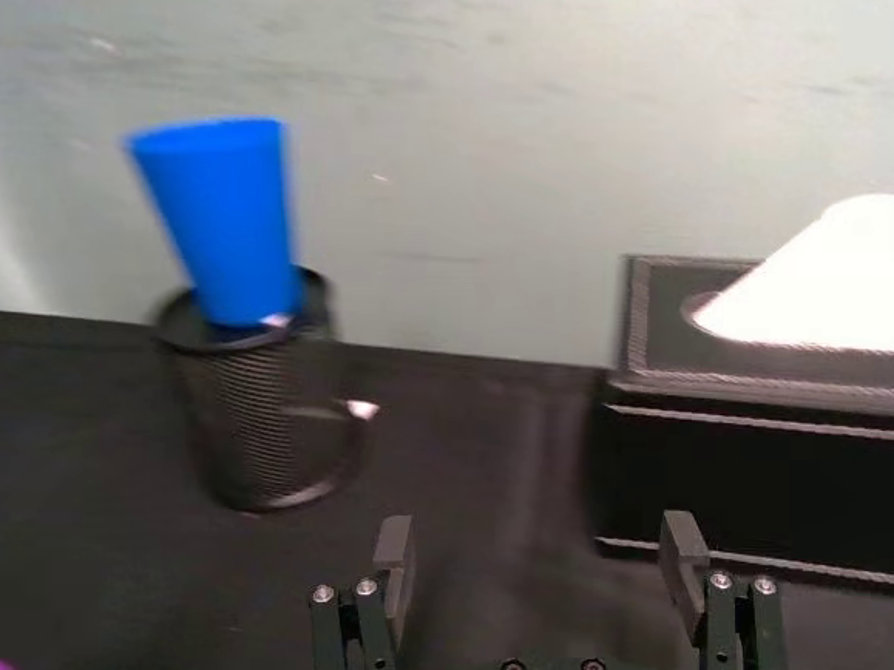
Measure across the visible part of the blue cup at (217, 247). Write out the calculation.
Physical size ≈ 9.4 cm
Edge pixels: (203, 122), (226, 326)
Apparent size = √((226 - 203)² + (326 - 122)²) = 205 px
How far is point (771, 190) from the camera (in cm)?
57.0
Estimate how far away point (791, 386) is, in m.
0.222
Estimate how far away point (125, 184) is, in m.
0.762
